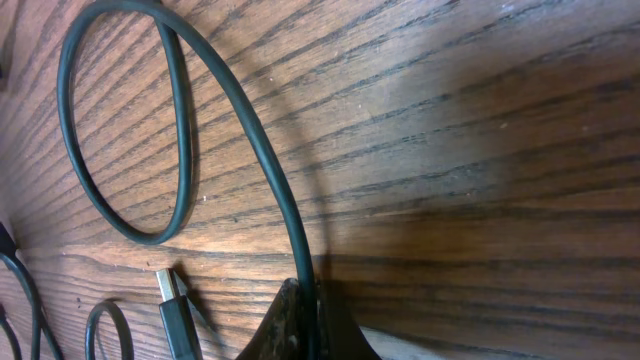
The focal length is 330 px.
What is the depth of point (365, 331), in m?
0.094
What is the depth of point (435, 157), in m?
0.073
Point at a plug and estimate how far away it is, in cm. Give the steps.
Location: (174, 308)
Edges: (162, 319), (190, 312)
Apparent size = √((190 - 162)² + (319 - 312)²) = 29 px
Real size ≈ 1.0 cm
Depth = focal length × real size / apparent size = 330 × 1.0 / 29 = 11.4 cm
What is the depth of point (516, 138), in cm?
6.4
